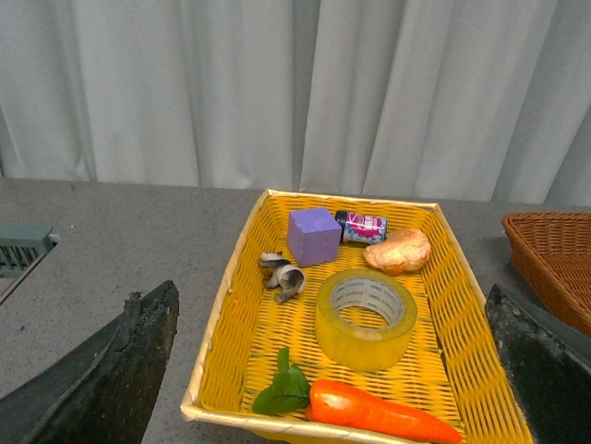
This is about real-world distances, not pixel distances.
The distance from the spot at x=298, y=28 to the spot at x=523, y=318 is 61.5 centimeters.
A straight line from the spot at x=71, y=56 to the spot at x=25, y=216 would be 28.3 centimeters long.
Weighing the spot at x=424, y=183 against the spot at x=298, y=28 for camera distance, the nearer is the spot at x=298, y=28.
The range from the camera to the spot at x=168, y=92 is 62.9 centimeters.
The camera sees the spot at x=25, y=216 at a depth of 62.3 centimeters.
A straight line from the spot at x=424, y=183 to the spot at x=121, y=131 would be 58.8 centimeters long.
